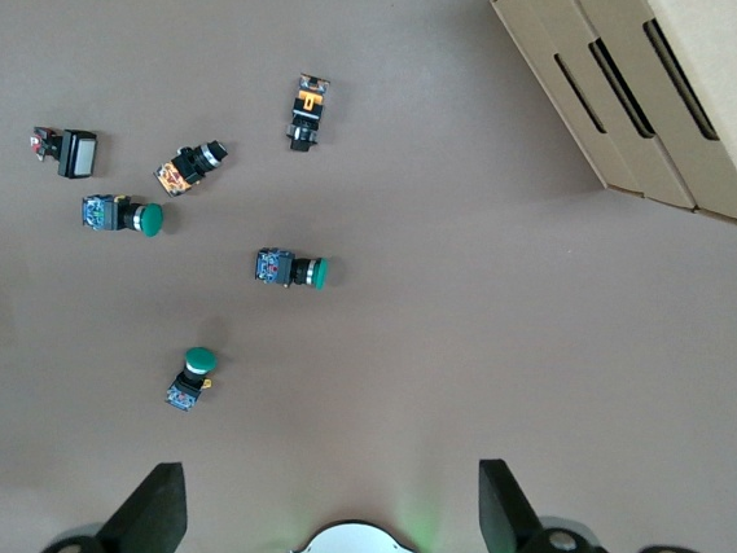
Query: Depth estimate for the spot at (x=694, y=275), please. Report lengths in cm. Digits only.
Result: 60.2
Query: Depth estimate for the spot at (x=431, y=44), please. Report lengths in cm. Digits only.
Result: 52.7
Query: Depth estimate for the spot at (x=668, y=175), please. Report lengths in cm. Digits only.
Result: 41.2
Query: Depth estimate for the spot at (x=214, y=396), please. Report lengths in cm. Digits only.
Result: 65.0
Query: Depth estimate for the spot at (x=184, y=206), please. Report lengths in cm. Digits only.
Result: 57.7
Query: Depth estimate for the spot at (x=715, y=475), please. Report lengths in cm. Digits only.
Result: 68.7
